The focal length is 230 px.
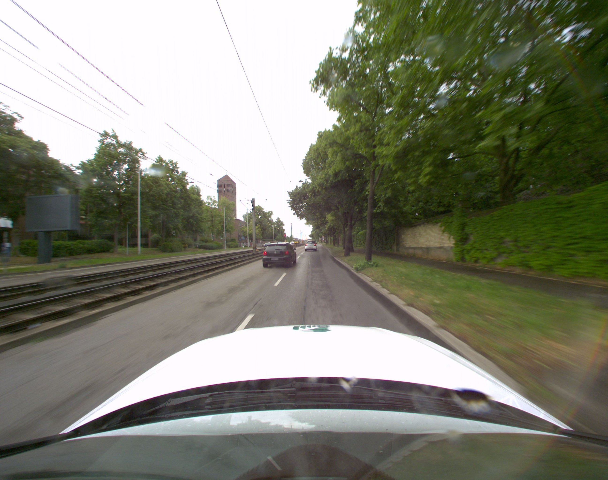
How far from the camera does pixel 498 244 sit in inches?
374

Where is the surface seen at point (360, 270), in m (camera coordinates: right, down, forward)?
(2.38, 1.41, 10.29)

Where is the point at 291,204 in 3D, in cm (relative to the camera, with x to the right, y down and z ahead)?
(-165, -329, 2246)

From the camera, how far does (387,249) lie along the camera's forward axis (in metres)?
23.0

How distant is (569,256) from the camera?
6776mm

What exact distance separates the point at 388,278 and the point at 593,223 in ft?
18.1

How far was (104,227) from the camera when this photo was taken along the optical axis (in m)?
28.2

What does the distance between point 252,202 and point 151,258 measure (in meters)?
13.4

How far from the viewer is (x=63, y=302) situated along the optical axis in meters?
6.27

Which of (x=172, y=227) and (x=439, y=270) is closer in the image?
(x=439, y=270)

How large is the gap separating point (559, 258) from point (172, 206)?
42.2m

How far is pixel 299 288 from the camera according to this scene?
728 centimetres

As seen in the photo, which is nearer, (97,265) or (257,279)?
(257,279)

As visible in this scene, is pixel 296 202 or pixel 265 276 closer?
pixel 265 276

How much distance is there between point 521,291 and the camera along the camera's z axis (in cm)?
475

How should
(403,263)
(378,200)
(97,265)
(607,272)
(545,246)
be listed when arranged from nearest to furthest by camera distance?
(607,272) → (545,246) → (403,263) → (378,200) → (97,265)

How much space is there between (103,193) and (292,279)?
95.6ft

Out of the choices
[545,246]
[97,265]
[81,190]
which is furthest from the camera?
[81,190]

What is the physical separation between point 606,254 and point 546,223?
1731 mm

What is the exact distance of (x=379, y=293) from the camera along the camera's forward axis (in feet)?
21.5

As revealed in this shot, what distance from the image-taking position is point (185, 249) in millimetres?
41485

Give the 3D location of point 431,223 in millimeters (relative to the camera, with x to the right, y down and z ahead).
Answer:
(8044, -946, 14844)

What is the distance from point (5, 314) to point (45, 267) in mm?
16542
